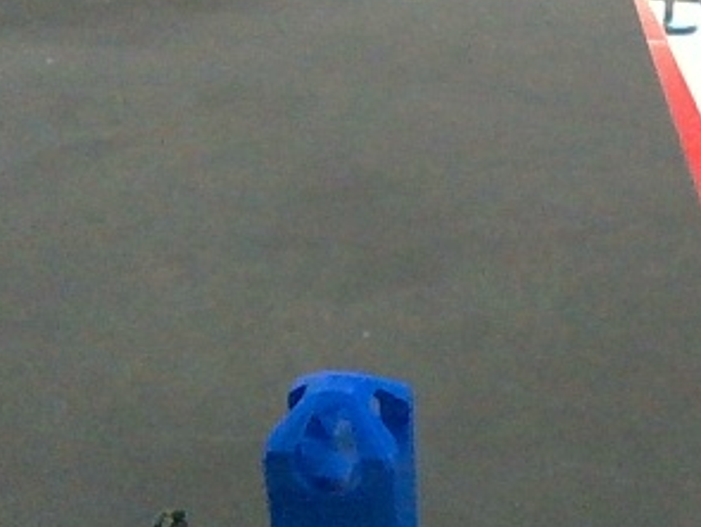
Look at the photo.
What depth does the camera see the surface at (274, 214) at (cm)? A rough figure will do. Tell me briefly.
It's roughly 70 cm from the lens.
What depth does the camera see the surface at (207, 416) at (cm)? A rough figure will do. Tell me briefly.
It's roughly 48 cm from the lens.
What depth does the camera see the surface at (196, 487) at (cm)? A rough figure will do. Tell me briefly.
It's roughly 43 cm from the lens.
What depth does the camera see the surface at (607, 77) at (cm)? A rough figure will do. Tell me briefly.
It's roughly 99 cm from the lens.
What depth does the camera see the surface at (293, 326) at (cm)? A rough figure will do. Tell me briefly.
It's roughly 55 cm from the lens.
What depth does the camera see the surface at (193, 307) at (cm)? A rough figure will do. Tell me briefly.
It's roughly 58 cm from the lens.
